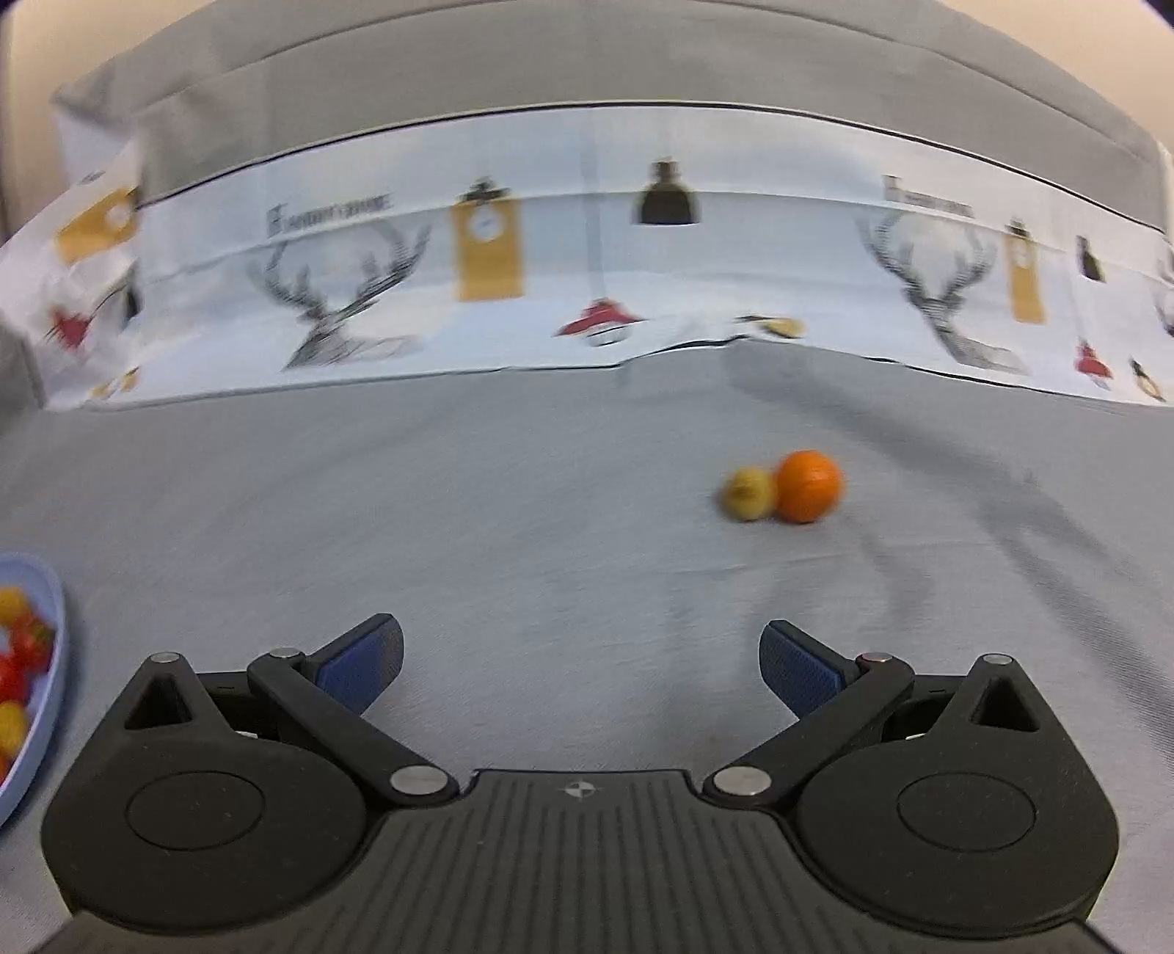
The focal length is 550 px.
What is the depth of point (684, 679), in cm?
18.8
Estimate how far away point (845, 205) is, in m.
0.435
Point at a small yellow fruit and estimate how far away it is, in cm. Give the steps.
Pixel: (749, 494)
Opposite edges: (717, 494), (775, 494)
Apparent size = 775 - 717 = 58 px
Actual size ~ 2.9 cm
Depth = focal length * actual size / apparent size = 550 * 2.9 / 58 = 27.5 cm
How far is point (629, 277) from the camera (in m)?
0.472
